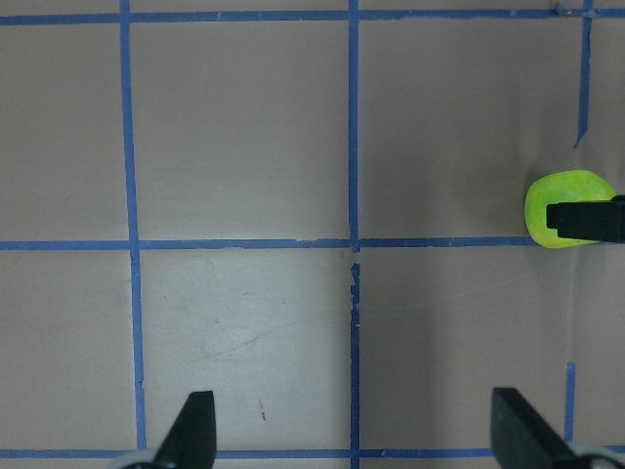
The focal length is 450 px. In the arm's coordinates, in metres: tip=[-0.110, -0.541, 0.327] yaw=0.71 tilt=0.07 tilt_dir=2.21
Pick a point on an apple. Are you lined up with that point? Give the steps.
Apple: pixel (572, 186)
Spot straight below the gripper: (327, 276)
Offset right in the picture ≈ 0.231 m
Offset up in the picture ≈ 0.090 m
Picture right, in the arm's axes = (cos(yaw), sin(yaw)) = (cos(0.71), sin(0.71)) = (0.758, 0.652)
Picture up, in the arm's axes = (-sin(yaw), cos(yaw)) = (-0.652, 0.758)
Move = offset right * picture right + offset up * picture up = 0.231 * (0.758, 0.652) + 0.090 * (-0.652, 0.758) = (0.116, 0.219) m
Goal = tip + move = (-0.110, -0.541) + (0.116, 0.219) = (0.006, -0.322) m
Length of the move = sqrt(0.116^2 + 0.219^2) = 0.248 m
Lined up (within 0.02 m)? 0.248 >= 0.02, so no
